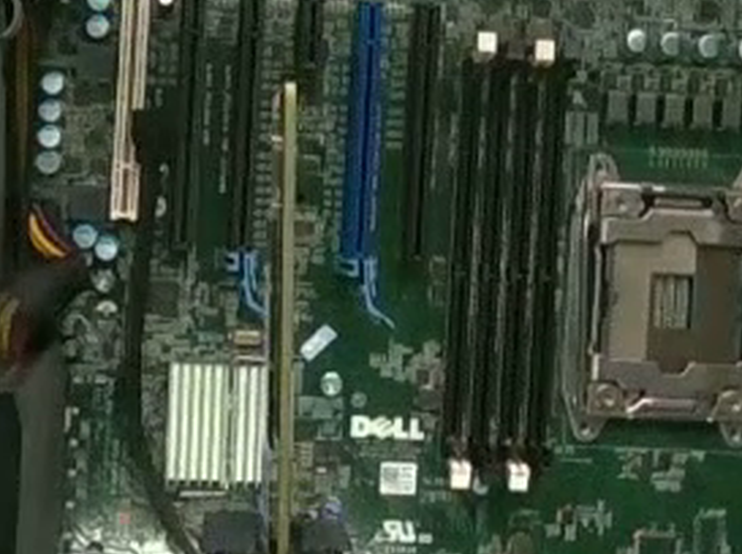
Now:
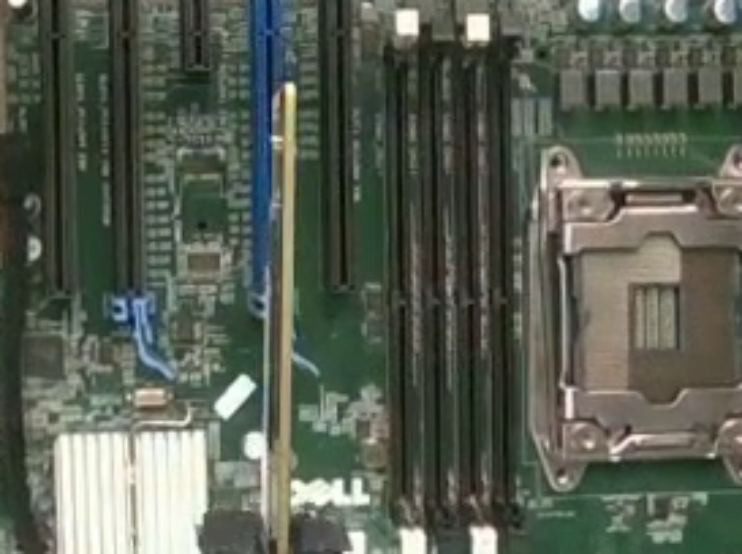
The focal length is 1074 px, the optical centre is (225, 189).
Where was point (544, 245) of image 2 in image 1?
[585, 235]
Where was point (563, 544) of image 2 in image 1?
[581, 485]
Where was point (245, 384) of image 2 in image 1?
[327, 332]
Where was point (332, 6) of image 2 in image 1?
[424, 24]
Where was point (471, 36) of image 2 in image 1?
[538, 57]
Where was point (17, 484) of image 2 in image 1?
[133, 402]
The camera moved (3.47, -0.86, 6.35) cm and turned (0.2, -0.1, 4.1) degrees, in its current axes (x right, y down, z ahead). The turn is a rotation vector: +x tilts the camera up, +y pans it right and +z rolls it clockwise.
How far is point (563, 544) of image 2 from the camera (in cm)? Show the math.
In image 1: (581, 485)
Lens distortion: small
Corrected for the turn = (581, 485) rotated by (-0.2, 0.1, -4.1) degrees = (604, 463)
Parallax in y = 463 - 544 = -81 px
Pixels from centre = 463 - 189 = 274 px
Depth = (focal length * move down - pixels from centre * move ahead) / parallax = (1074 * (-0.86) - 274 * 6.35) / (-81) = (-923.64 - 1739.9) / (-81) = -2663.54 / (-81) = 32.9 cm
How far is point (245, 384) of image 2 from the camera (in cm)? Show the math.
In image 1: (327, 332)
Lens distortion: small
Corrected for the turn = (327, 332) rotated by (-0.2, 0.1, -4.1) degrees = (339, 328)
Parallax in x = 339 - 245 = 94 px
Pixels from centre = 339 - 225 = 114 px
Depth = (focal length * move right - pixels from centre * move ahead) / parallax = (1074 * 3.47 - 114 * 6.35) / 94 = (3726.78 - 723.9) / 94 = 3002.88 / 94 = 31.9 cm
